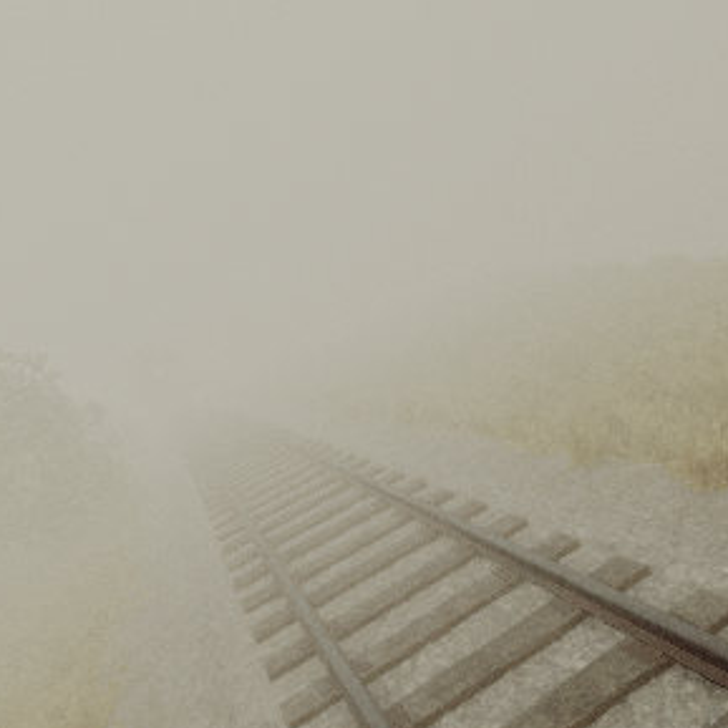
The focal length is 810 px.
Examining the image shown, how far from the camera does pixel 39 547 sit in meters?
22.3

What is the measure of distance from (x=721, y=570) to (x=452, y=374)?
15.2 m

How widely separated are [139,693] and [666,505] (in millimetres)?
5374

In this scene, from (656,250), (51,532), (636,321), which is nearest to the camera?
(636,321)

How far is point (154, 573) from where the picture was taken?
13281mm

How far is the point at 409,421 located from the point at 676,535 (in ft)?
32.7

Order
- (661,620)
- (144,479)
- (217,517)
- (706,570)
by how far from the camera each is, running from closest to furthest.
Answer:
(661,620) → (706,570) → (217,517) → (144,479)

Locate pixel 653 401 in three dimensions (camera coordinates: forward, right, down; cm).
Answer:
(1005, 382, 50)

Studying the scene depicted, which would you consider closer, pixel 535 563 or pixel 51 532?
pixel 535 563

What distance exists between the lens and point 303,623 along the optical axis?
290 inches

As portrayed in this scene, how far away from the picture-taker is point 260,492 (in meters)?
14.6

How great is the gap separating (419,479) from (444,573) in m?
3.34

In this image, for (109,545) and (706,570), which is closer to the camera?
(706,570)

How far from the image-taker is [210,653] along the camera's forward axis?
8320mm

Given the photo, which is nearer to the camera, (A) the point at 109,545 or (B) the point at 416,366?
(A) the point at 109,545

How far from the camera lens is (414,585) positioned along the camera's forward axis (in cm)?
701

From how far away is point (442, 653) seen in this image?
5.72 metres

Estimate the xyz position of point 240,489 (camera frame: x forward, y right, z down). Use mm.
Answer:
(15706, -2123, 2320)

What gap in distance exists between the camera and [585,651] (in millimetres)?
4813
